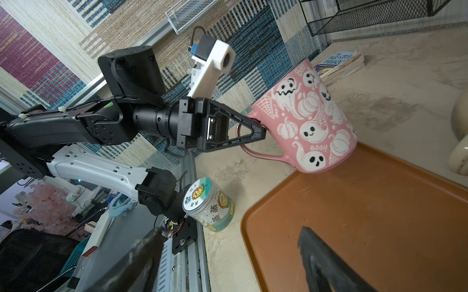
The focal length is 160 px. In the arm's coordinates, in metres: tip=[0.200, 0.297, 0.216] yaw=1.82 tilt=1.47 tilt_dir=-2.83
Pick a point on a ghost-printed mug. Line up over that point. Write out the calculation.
Ghost-printed mug: at (311, 121)
Spot straight below the gripper: below the picture
Gap right in the picture ~ 0.084 m
Gap up in the picture ~ 0.113 m
Picture right, in the arm's axes = (cos(yaw), sin(yaw)) = (cos(1.82), sin(1.82)) = (-0.247, 0.969)
Picture up, in the arm's axes = (-sin(yaw), cos(yaw)) = (-0.969, -0.247)
Move = gap right * picture right + gap up * picture up = 0.084 * (-0.247, 0.969) + 0.113 * (-0.969, -0.247) = (-0.130, 0.053) m
Target = tip + move = (0.200, 0.297) + (-0.130, 0.053) = (0.070, 0.350) m
Distance to move = sqrt((-0.130)**2 + 0.053**2) = 0.140 m
Lined up before moving (within 0.02 m)? 0.140 >= 0.02, so no
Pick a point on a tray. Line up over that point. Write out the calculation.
Tray: at (354, 214)
Spot straight below the gripper: below the picture
Gap right in the picture ~ 0.089 m
Gap up in the picture ~ 0.091 m
Picture right, in the arm's axes = (cos(yaw), sin(yaw)) = (cos(1.82), sin(1.82)) = (-0.247, 0.969)
Picture up, in the arm's axes = (-sin(yaw), cos(yaw)) = (-0.969, -0.247)
Move = gap right * picture right + gap up * picture up = 0.089 * (-0.247, 0.969) + 0.091 * (-0.969, -0.247) = (-0.110, 0.064) m
Target = tip + move = (0.200, 0.297) + (-0.110, 0.064) = (0.090, 0.361) m
Distance to move = sqrt((-0.110)**2 + 0.064**2) = 0.127 m
Lined up before moving (within 0.02 m)? 0.127 >= 0.02, so no
